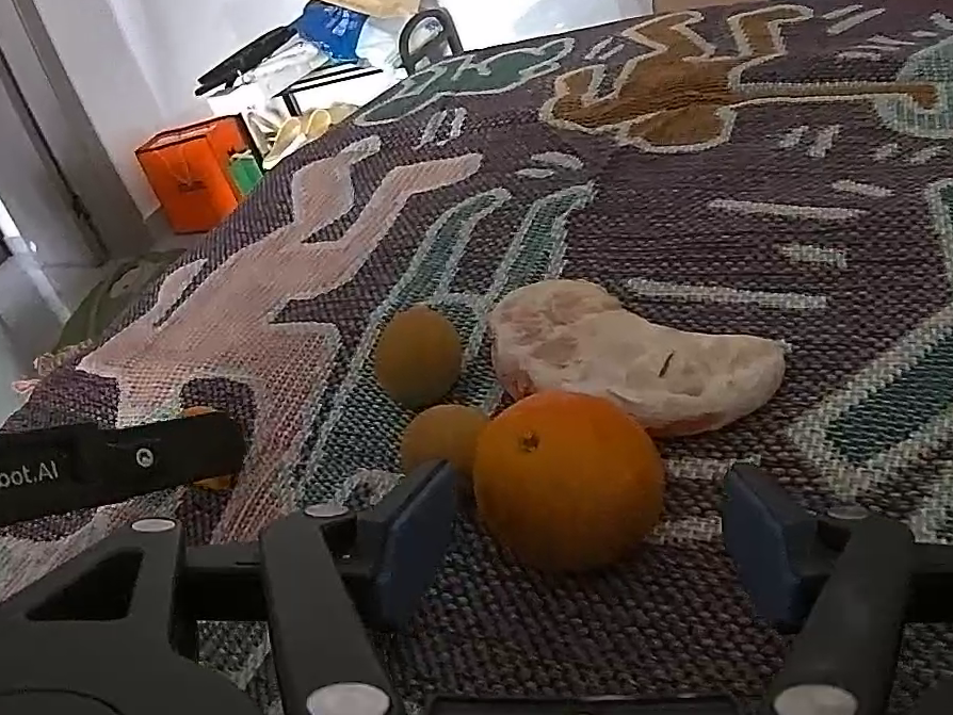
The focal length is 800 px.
If you widened the canvas to add room next to the peeled pale segment on the side away from the brown round fruit at <416, 362>, which edge would you extend, left or right?
=> right
If a flashlight at the peeled pale segment were aimed straight at the brown round fruit at <416, 362>, which way across the photo would its beam point, right or left?
=> left
